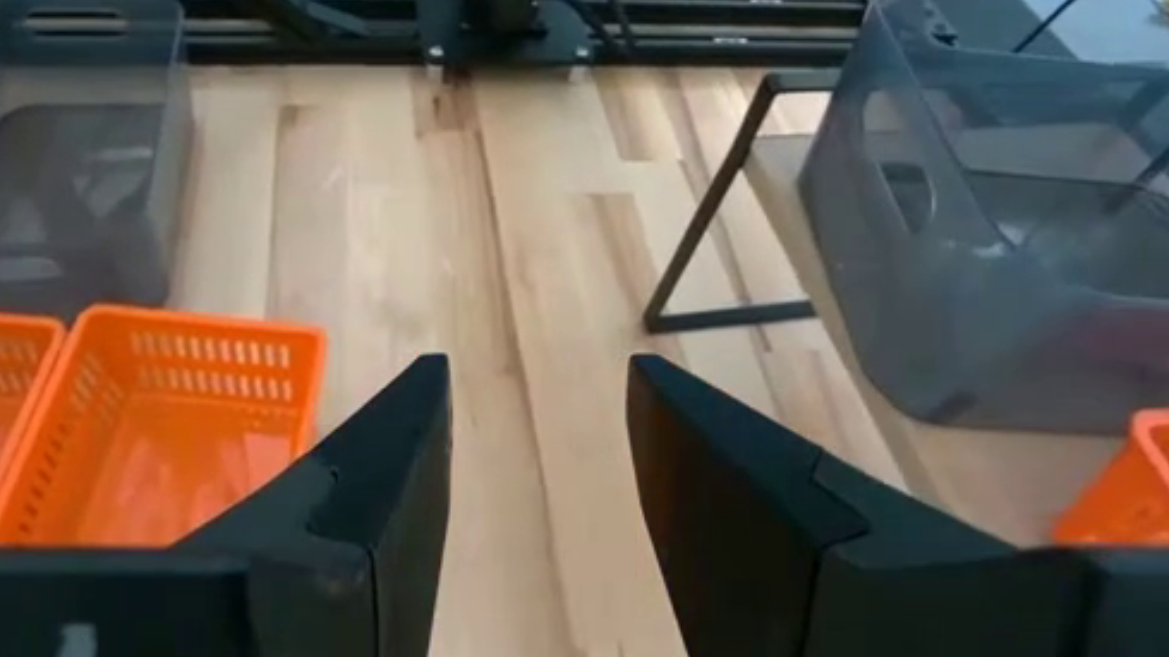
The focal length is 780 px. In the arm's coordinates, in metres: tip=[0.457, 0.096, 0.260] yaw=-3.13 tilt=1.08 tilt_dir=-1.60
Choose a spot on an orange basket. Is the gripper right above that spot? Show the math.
Orange basket: pixel (1165, 497)
Going straight down, the gripper lands: below the image
Error right in the image ≈ 0.166 m
Error up in the image ≈ 0.021 m
Image right, in the arm's axes = (cos(yaw), sin(yaw)) = (cos(-3.13), sin(-3.13)) = (-1.000, -0.012)
Image up, in the arm's axes = (-sin(yaw), cos(yaw)) = (0.012, -1.000)
Move = error right × image right + error up × image up = 0.166 × (-1.000, -0.012) + 0.021 × (0.012, -1.000) = (-0.166, -0.023) m
New position = tip + move = (0.457, 0.096) + (-0.166, -0.023) = (0.291, 0.073) m
Length of the move = √((-0.166)² + (-0.023)²) = 0.168 m
Lined up (within 0.02 m)? 0.168 ≥ 0.02, so no
